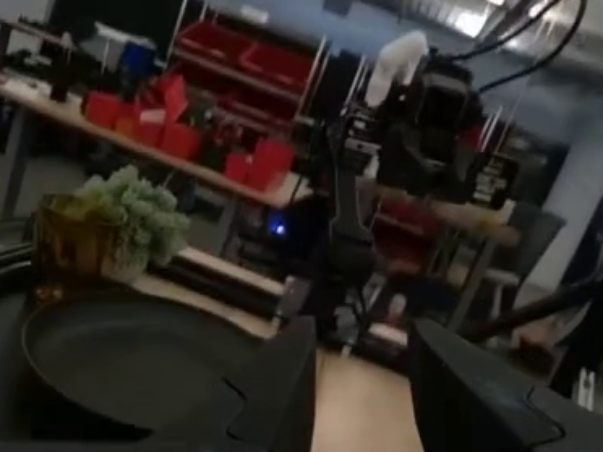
the surface at (156, 13) z distance from camera (m) = 4.57
the surface at (415, 46) z distance from camera (m) = 2.14
the surface at (128, 222) z distance from camera (m) = 0.63
